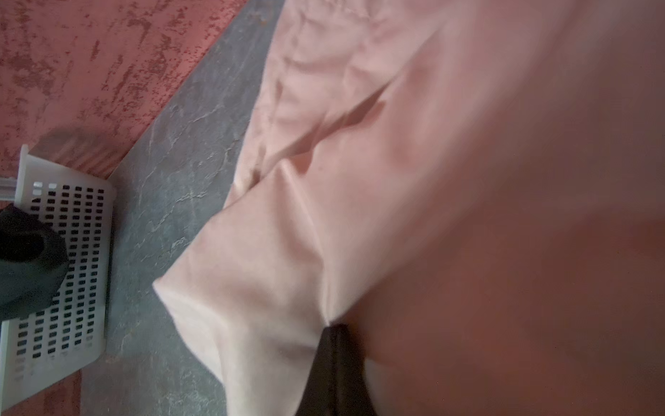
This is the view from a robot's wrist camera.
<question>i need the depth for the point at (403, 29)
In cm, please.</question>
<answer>Looks like 9.8 cm.</answer>
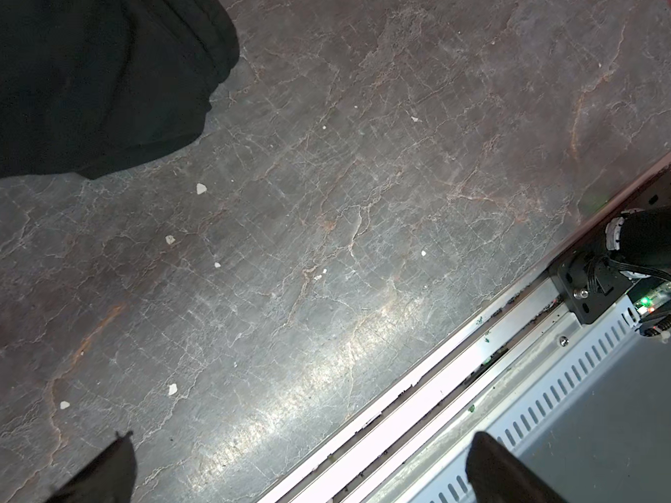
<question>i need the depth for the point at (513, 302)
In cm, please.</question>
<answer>Looks like 37.3 cm.</answer>
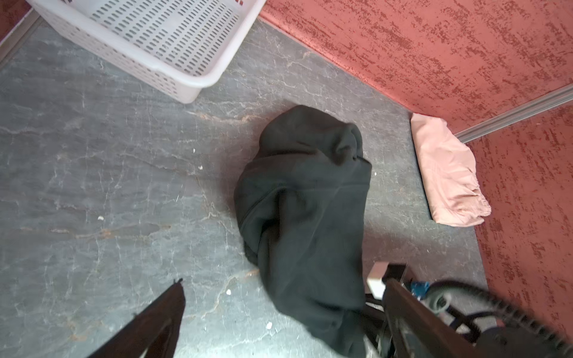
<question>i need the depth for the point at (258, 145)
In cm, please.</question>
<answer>Looks like 39.0 cm.</answer>
